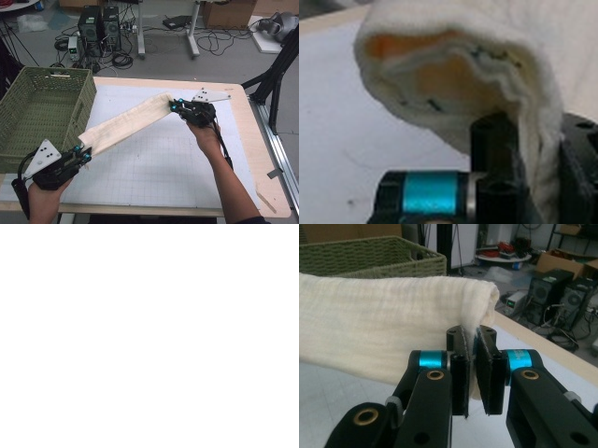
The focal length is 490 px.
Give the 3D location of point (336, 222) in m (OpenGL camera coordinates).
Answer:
(-0.068, -0.068, -0.305)

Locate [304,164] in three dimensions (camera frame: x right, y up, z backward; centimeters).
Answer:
(-10.0, -3.7, -35.1)

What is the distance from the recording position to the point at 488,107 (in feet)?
0.43

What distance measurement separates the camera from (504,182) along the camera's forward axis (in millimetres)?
82

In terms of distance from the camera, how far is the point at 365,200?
1.053 feet

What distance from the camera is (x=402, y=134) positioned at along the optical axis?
1.233 ft

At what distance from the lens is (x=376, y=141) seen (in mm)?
370

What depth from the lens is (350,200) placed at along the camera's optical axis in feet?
1.05

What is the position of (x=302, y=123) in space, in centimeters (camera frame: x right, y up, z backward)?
(-11.2, -0.9, -38.9)

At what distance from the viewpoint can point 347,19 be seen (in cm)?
56.5

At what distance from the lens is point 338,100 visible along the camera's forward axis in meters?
0.41

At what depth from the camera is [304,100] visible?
414mm
